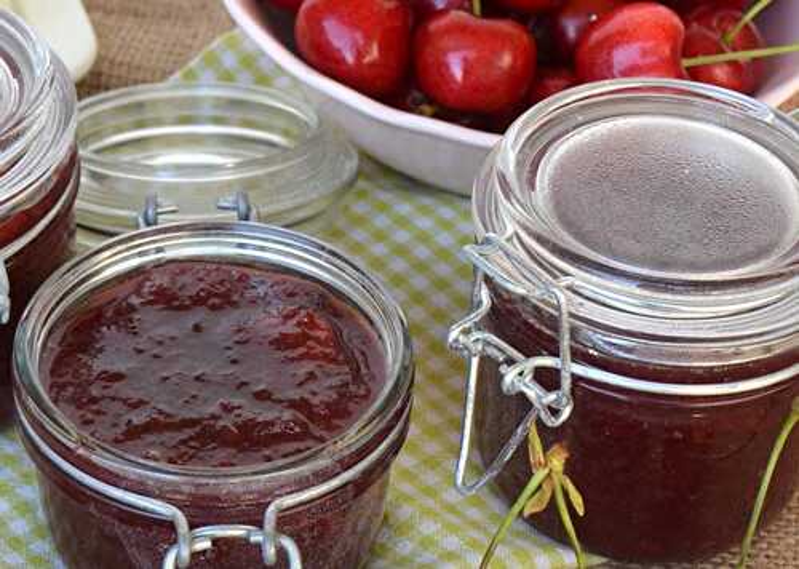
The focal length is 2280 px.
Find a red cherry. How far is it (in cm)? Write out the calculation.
Pixel: (473, 61)
Opposite edges: (414, 50), (534, 72)
Size in the image = sqrt((534 - 414)^2 + (72 - 50)^2) = 122 px
Real size: about 2.7 cm
Distance from the camera = focal length * real size / size in the image = 2280 * 2.7 / 122 = 50.5 cm
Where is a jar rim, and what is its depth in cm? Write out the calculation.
Pixel: (234, 251)
Opposite edges: (16, 334), (406, 334)
Size in the image = 406 - 16 = 390 px
Real size: about 7.8 cm
Distance from the camera = focal length * real size / size in the image = 2280 * 7.8 / 390 = 45.6 cm
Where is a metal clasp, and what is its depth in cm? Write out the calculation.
Pixel: (510, 355)
Opposite edges: (491, 480), (504, 240)
Size in the image = sqrt((504 - 491)^2 + (480 - 240)^2) = 240 px
Real size: about 4.5 cm
Distance from the camera = focal length * real size / size in the image = 2280 * 4.5 / 240 = 42.8 cm
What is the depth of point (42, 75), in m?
0.458
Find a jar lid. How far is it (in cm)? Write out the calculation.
Pixel: (205, 157)
Opposite edges: (80, 154), (355, 157)
Size in the image = sqrt((355 - 80)^2 + (157 - 154)^2) = 275 px
Real size: about 6.8 cm
Distance from the camera = focal length * real size / size in the image = 2280 * 6.8 / 275 = 56.4 cm
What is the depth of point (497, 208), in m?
0.445
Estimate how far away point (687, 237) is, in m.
0.434
